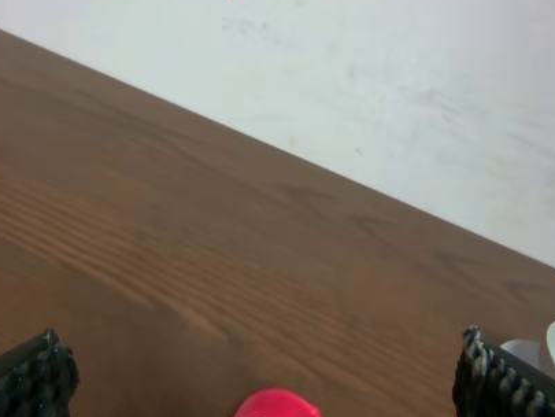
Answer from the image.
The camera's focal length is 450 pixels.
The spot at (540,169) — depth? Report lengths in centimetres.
58.0
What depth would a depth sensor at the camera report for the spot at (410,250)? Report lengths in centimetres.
51.9
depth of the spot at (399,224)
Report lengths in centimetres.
56.2
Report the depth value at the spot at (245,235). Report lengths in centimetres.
43.8
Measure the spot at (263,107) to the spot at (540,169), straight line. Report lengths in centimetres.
37.3
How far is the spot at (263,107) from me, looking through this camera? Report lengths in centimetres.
61.9
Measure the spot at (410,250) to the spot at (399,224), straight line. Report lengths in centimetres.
5.2
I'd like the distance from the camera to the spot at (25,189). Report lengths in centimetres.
38.2
